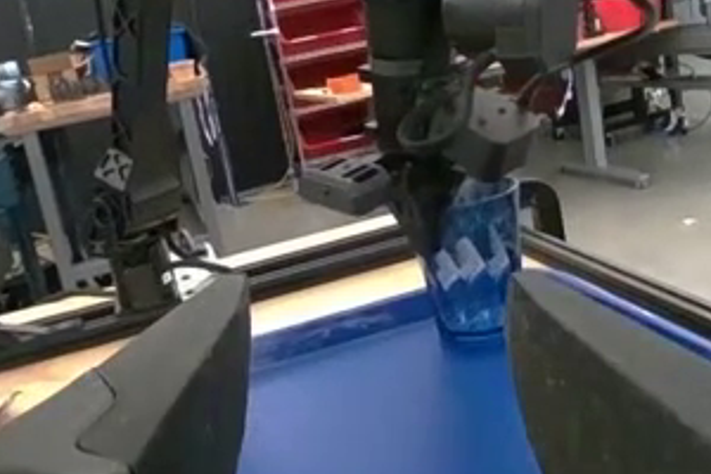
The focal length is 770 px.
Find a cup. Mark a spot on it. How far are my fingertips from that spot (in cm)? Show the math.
Where the fingertips would meet: at (375, 303), depth ≈ 10.9 cm
Cup: at (477, 268), depth ≈ 55.8 cm
Forward = object depth − fingertip depth = 55.8 − 10.9 = 44.9 cm
Right of the fingertips ≈ 11.8 cm
Down from the fingertips ≈ 5.1 cm
Straight-line distance = √(forward² + right² + down²) = √(44.9² + 11.8² + 5.1²) = 46.7 cm
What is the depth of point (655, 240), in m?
2.93
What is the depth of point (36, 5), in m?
3.59
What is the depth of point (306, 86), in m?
3.96
